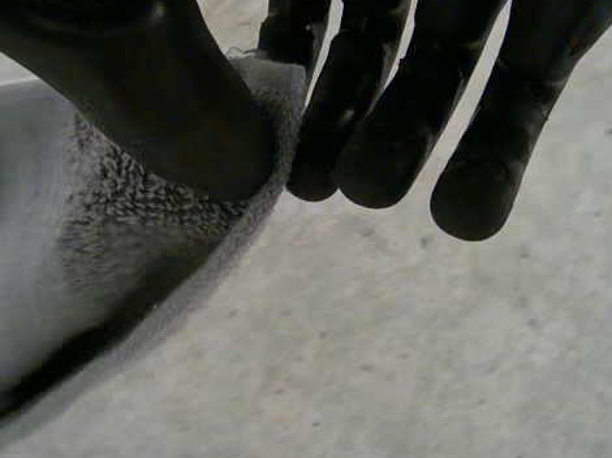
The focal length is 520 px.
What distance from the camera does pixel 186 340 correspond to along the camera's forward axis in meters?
0.545

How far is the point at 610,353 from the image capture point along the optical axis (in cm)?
54.2

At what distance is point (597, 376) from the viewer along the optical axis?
21.16 inches

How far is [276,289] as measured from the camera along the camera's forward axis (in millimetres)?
556

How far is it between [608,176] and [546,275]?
5.47 inches

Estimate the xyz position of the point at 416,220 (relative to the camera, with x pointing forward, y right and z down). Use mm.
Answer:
(573, 123, -9)

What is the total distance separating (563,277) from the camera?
56.0 cm

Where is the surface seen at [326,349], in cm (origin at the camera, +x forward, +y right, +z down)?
(54.3, 2.1, 12.8)

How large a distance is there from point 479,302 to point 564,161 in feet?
0.629

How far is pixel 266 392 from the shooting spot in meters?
0.534

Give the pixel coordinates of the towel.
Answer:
(26,260)

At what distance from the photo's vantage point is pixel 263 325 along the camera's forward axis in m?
0.548

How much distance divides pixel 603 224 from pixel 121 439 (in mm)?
572

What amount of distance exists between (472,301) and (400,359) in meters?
0.101

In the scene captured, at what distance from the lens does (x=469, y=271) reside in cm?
56.2
